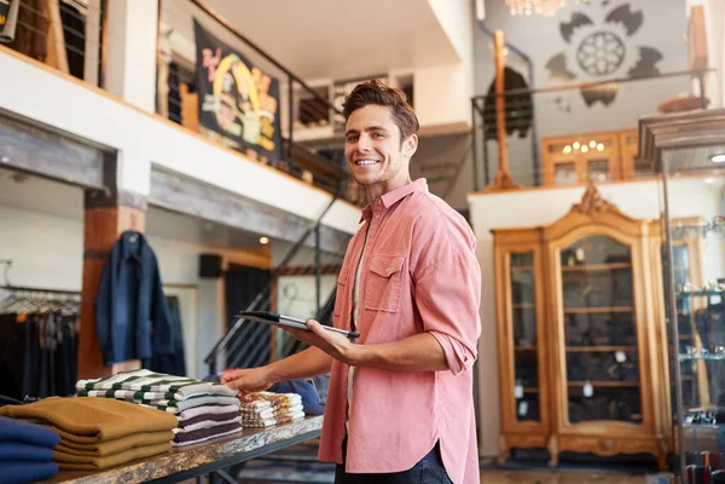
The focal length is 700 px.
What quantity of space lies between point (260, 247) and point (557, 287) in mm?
4468

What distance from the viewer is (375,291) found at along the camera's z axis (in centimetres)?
144

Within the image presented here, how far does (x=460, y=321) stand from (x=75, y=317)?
584cm

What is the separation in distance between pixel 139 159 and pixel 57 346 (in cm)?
254

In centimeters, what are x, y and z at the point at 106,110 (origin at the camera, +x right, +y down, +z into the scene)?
(-153, -78, 416)

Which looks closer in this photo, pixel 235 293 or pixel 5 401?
pixel 5 401

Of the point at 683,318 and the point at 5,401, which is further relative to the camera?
the point at 683,318

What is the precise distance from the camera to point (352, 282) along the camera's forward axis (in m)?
1.56

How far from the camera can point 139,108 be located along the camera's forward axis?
444 centimetres

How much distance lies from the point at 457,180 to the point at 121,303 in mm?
5858

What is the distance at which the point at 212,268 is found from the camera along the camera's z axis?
9.50 metres

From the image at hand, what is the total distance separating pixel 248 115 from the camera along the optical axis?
5.87m

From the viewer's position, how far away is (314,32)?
322 inches

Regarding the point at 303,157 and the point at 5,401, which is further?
the point at 303,157

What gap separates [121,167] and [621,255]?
4.39 meters

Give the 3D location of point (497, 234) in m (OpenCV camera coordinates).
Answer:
(1.29, -0.08, 6.65)

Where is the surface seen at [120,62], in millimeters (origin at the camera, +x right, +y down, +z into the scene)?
(-1558, -1154, 4473)

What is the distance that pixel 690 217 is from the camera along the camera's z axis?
395 centimetres

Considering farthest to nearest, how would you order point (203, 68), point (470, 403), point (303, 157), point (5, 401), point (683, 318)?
point (303, 157) > point (203, 68) > point (683, 318) > point (5, 401) > point (470, 403)

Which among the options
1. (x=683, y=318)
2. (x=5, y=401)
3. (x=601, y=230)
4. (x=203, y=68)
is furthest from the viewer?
(x=601, y=230)

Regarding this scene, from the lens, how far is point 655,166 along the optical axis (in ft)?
13.7

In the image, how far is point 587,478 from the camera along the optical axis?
574cm

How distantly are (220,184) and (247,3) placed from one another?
3.00m
